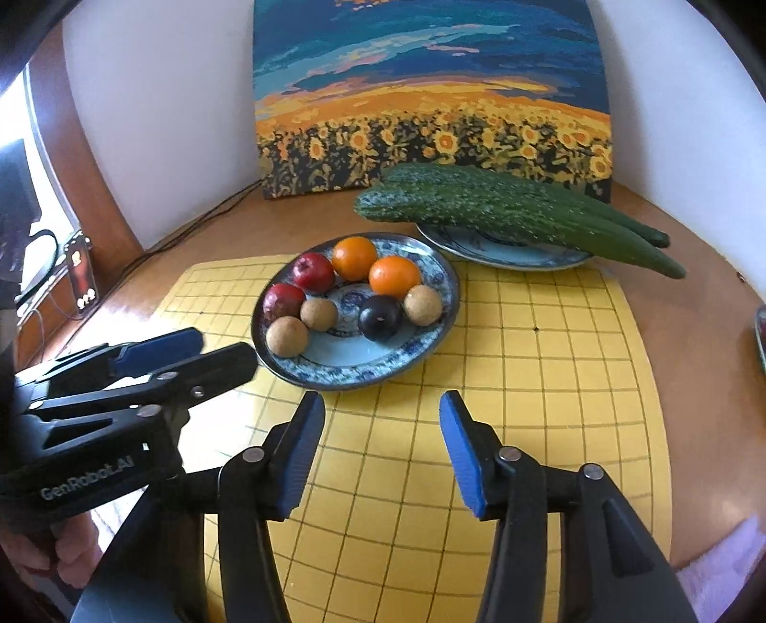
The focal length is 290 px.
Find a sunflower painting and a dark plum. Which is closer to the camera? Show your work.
Sunflower painting: pixel (430, 96), depth ≈ 27.7 cm
Dark plum: pixel (380, 317), depth ≈ 16.9 cm
Comparison: 16.9 < 27.7
Closer to the camera: dark plum
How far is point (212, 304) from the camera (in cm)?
25.0
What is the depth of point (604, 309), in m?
0.17
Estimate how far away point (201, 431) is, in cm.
16.3
